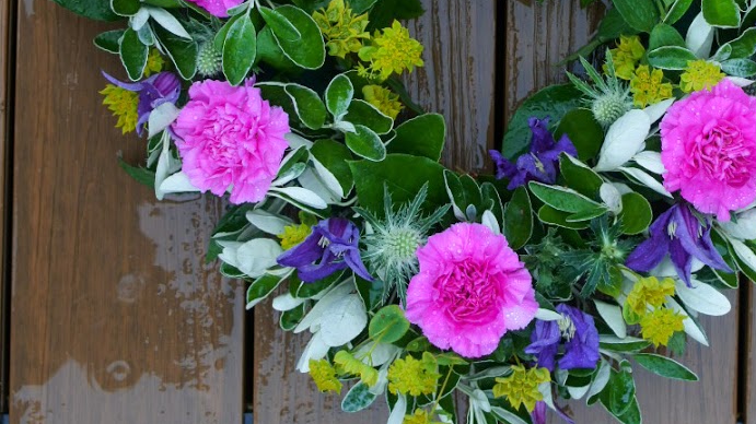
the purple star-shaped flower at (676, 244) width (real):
4cm
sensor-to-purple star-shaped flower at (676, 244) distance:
75cm
